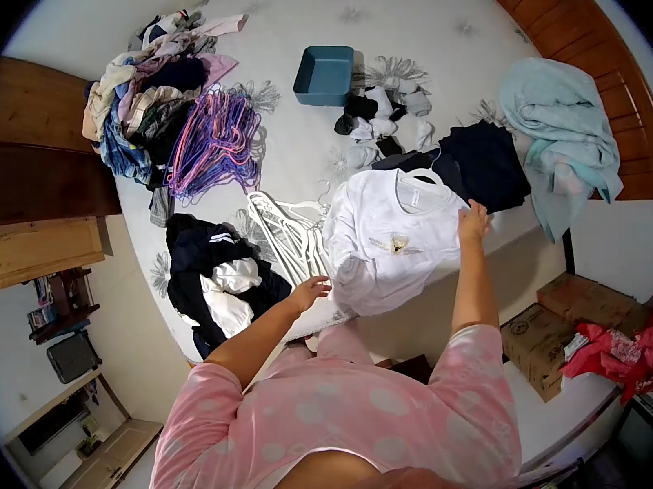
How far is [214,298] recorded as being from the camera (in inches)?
28.02

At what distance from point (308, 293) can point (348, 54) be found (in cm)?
81.5

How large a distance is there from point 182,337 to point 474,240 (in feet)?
3.773

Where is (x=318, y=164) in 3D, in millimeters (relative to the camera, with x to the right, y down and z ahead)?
(-27, -266, 810)

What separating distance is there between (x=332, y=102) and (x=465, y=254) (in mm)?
615

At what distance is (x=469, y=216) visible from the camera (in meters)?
0.558

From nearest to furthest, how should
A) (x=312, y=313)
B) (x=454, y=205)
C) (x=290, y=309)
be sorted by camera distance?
(x=290, y=309) → (x=454, y=205) → (x=312, y=313)

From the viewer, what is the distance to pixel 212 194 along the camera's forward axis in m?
0.845

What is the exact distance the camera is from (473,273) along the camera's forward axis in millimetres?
437

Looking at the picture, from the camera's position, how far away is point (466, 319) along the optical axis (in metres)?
0.382

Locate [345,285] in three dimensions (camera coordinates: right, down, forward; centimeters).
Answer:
(6.1, 13.2, 79.8)

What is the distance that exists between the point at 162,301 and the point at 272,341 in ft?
2.653

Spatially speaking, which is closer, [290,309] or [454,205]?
[290,309]

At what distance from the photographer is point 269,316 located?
0.468 meters

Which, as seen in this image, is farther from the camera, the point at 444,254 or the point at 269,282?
the point at 269,282

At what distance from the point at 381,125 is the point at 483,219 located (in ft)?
1.423

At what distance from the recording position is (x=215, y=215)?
2.778 feet

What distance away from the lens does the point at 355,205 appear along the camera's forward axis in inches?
30.71

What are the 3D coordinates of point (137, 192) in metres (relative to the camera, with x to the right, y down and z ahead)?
(-0.829, -0.235, 0.852)

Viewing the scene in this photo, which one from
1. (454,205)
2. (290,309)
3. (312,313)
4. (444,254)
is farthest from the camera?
(312,313)

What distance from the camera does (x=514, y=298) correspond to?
1.184 meters

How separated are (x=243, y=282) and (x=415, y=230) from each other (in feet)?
1.845

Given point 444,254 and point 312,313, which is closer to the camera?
point 444,254
